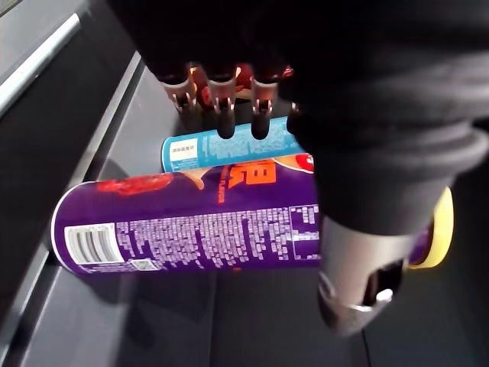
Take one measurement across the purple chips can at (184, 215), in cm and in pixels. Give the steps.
Actual span ≈ 5.3 cm
Edge pixels: (183, 171), (187, 269)
Span in the image = sqrt((187 - 183)^2 + (269 - 171)^2) = 98 px
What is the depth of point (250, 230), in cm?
10.9
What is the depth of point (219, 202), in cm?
11.3
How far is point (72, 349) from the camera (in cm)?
13.9
